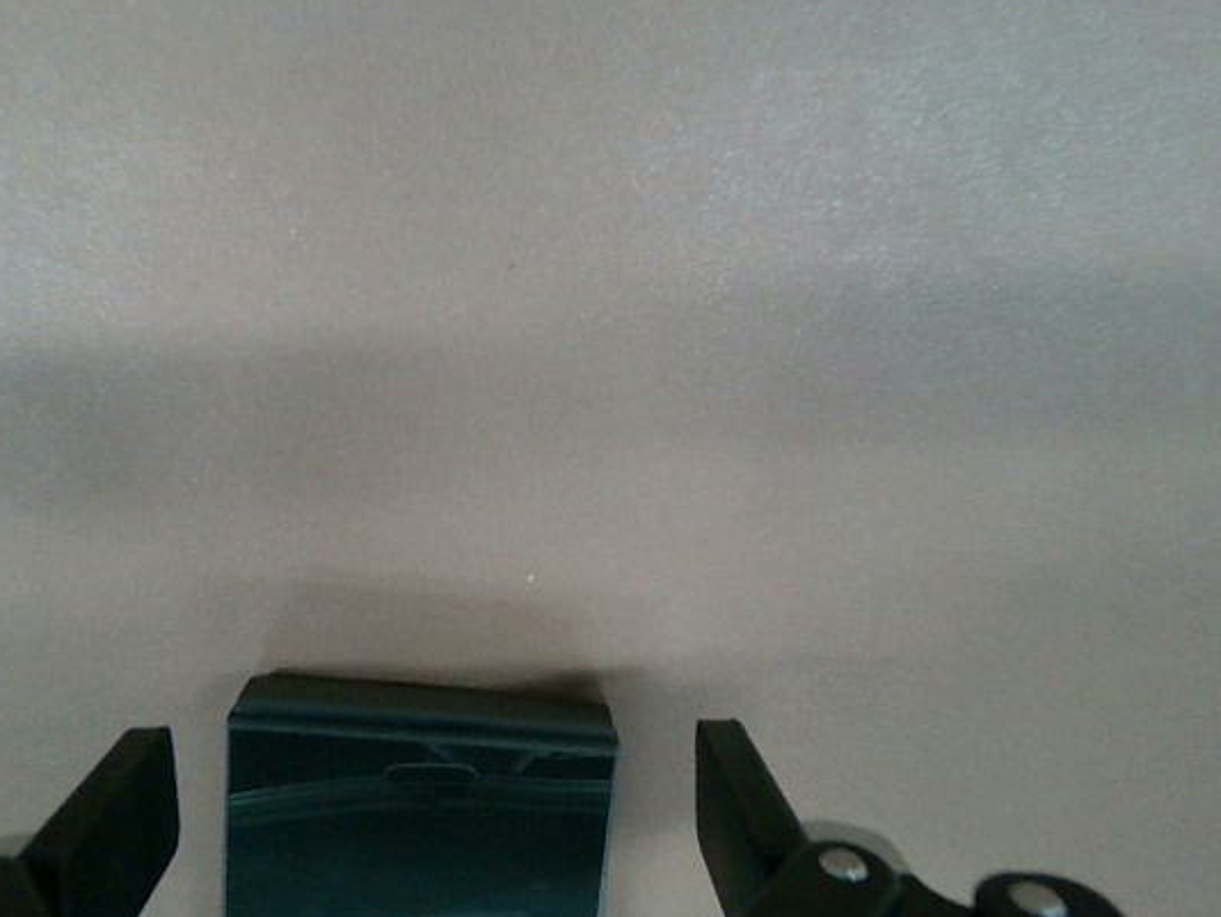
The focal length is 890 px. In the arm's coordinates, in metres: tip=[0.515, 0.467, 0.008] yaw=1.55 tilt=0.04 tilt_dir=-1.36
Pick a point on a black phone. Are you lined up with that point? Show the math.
Black phone: pixel (421, 851)
Spot straight below the gripper: (436, 739)
Gap right in the image ~ -0.002 m
Gap up in the image ~ -0.018 m
Image right, in the arm's axes = (cos(yaw), sin(yaw)) = (cos(1.55), sin(1.55)) = (0.021, 1.000)
Image up, in the arm's axes = (-sin(yaw), cos(yaw)) = (-1.000, 0.021)
Move = gap right * image right + gap up * image up = -0.002 * (0.021, 1.000) + (-0.018) * (-1.000, 0.021) = (0.018, -0.002) m
Goal = tip + move = (0.515, 0.467) + (0.018, -0.002) = (0.533, 0.465) m
Length of the move = sqrt(0.018**2 + (-0.002)**2) = 0.018 m
Lined up (within 0.02 m)? 0.018 < 0.02, so yes
